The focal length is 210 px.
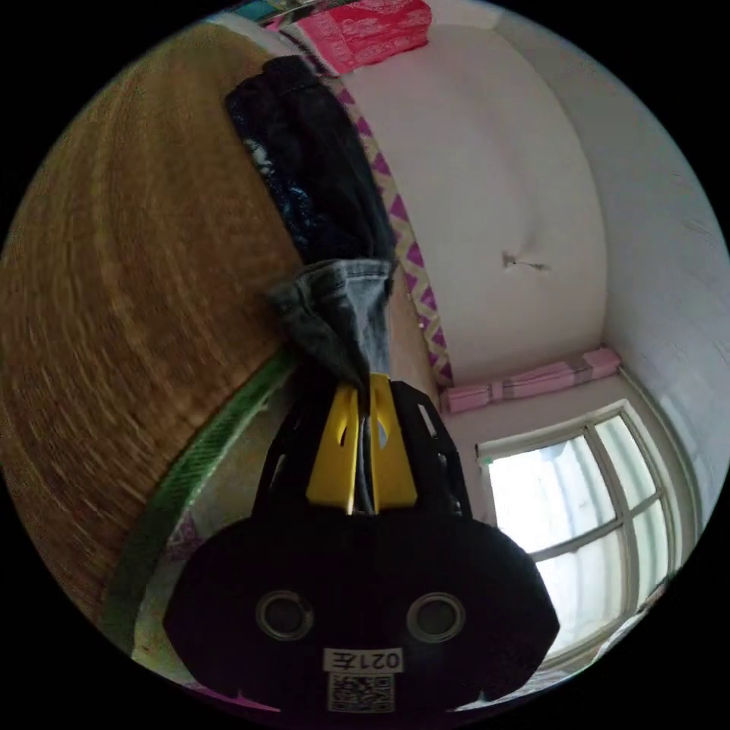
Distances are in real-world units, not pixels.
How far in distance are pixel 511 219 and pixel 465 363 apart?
1.461 m

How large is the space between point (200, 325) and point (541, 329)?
2.448m

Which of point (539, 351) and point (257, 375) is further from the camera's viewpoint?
point (539, 351)

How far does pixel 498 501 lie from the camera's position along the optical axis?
1355mm

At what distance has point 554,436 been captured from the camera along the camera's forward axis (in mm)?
1534

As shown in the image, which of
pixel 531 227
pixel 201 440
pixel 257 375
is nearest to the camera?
pixel 201 440

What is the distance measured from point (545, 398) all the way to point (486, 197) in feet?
6.334

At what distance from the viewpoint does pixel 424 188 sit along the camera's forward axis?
129.6 centimetres

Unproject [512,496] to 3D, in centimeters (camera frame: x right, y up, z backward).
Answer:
(115.9, -102.3, -135.2)

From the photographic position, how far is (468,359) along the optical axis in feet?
6.912

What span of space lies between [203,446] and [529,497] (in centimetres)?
208.7

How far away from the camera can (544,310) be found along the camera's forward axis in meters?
1.597

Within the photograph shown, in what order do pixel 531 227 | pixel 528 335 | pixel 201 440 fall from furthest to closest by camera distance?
pixel 528 335
pixel 531 227
pixel 201 440

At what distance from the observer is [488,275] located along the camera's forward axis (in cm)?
158.8

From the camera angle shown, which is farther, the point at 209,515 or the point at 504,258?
the point at 504,258

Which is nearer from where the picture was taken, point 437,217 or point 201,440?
point 201,440

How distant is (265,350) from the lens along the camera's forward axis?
0.143 meters

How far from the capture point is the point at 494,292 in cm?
165.6

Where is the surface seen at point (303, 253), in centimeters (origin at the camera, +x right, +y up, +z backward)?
(-7.2, 12.6, -20.5)

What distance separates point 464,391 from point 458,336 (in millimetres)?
547

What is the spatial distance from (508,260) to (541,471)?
1.848 m

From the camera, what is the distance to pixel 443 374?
2242 mm

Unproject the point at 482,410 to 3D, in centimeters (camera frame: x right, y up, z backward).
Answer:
(113.1, -39.6, -198.0)
